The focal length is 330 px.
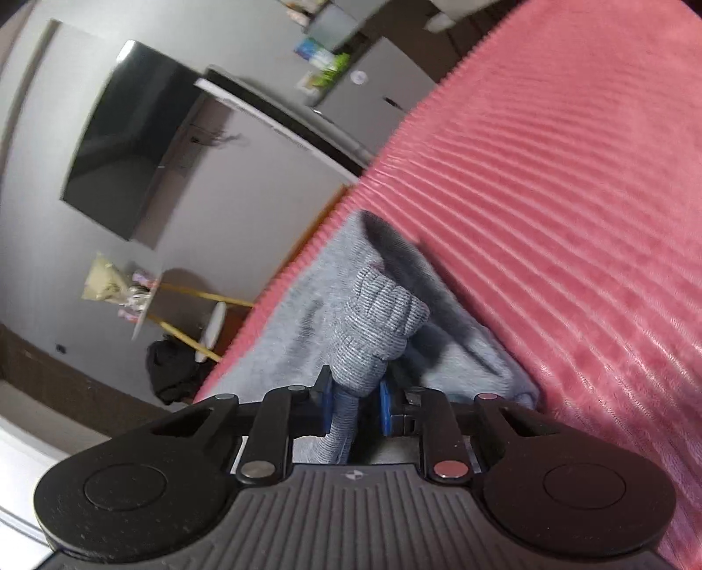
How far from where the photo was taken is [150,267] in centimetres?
168.9

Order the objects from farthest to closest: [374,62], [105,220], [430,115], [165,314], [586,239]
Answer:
[165,314] > [105,220] > [374,62] > [430,115] > [586,239]

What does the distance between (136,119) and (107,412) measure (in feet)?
7.938

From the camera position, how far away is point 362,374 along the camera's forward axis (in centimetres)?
12.0

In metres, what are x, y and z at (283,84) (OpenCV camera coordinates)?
(-0.344, -0.978, 1.242)

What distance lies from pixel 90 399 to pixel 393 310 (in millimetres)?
3153

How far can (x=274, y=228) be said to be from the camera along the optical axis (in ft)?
5.822

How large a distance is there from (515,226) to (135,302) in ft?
5.947

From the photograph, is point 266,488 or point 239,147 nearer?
point 266,488

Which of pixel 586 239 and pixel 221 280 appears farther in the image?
pixel 221 280

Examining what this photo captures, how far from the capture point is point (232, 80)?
41.25 inches

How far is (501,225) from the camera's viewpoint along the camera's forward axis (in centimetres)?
21.6

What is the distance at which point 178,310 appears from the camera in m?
1.854

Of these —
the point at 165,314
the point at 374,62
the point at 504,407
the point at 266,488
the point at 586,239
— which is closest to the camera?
the point at 266,488

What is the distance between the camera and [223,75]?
1023 millimetres

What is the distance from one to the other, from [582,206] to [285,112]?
4.367 ft

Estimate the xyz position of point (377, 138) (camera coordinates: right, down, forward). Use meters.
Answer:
(0.074, -0.631, 1.186)

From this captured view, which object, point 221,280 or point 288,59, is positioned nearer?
point 288,59

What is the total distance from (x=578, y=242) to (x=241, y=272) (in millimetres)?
1909

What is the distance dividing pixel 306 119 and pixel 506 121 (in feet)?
4.239

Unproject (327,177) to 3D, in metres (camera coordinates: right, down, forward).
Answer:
(-0.170, -0.654, 1.683)

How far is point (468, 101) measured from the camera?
0.326m

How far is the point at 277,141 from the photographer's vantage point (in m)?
1.501
